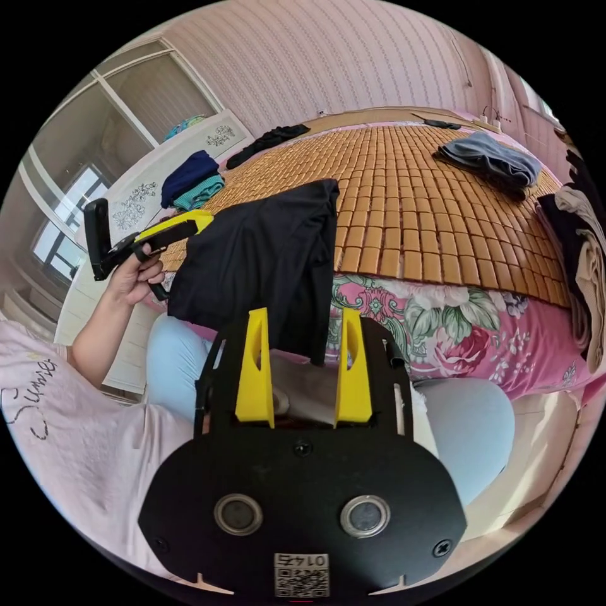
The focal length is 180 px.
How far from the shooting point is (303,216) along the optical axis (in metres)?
0.28

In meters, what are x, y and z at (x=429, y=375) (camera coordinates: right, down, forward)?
(0.145, 0.078, 0.168)

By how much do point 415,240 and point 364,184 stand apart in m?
0.19

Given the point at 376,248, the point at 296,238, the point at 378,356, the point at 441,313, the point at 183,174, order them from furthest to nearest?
the point at 183,174 → the point at 296,238 → the point at 376,248 → the point at 441,313 → the point at 378,356

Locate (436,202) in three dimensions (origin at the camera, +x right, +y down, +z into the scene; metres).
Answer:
(0.221, -0.178, 0.217)

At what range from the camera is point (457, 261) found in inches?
6.64

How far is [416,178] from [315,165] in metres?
0.33

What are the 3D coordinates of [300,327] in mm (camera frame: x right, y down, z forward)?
(-6, 25, 227)

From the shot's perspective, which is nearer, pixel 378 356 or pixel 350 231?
pixel 378 356

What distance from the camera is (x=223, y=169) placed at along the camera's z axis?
112.4 centimetres

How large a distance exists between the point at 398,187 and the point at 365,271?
0.721 ft

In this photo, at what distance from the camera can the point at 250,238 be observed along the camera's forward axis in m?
0.31

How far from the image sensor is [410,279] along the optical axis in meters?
0.19

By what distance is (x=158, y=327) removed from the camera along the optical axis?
43.1cm

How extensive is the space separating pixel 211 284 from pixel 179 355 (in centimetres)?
24.7

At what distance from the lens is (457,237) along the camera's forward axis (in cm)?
17.9

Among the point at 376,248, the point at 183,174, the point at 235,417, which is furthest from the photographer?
the point at 183,174

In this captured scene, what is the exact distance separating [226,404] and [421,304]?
202 mm

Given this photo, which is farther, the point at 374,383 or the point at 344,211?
the point at 344,211

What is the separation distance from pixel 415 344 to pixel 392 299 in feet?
0.18

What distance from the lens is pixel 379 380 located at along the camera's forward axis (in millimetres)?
69

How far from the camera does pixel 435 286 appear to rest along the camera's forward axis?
17.4 cm

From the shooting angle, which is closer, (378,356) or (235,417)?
(235,417)
